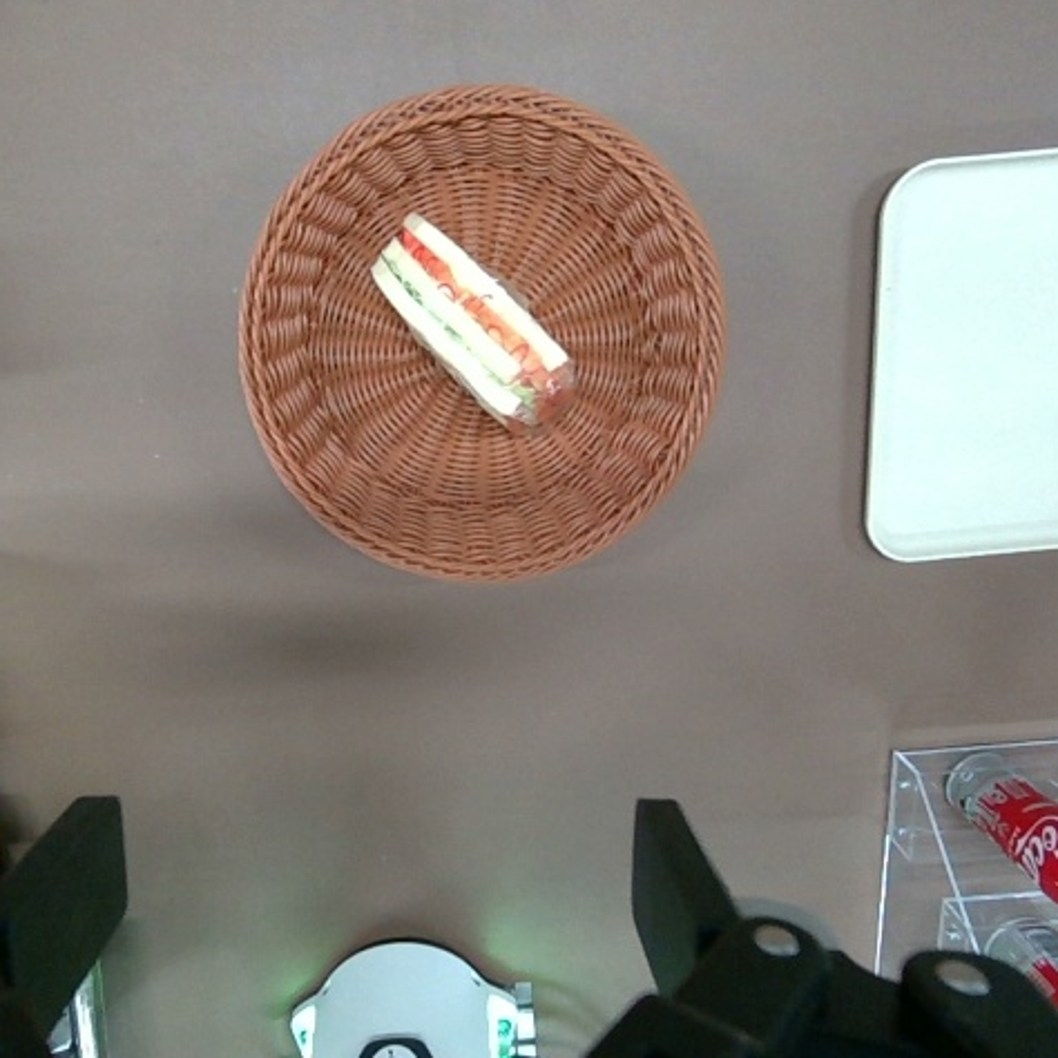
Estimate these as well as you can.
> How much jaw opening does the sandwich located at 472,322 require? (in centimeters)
Approx. 5.3 cm.
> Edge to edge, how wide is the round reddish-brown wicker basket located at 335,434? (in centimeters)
Approx. 29.0 cm.
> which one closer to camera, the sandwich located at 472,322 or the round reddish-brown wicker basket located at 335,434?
The sandwich.
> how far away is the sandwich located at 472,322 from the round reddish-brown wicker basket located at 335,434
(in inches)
Approx. 5.6 in.
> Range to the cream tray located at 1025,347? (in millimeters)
Approx. 576 mm.
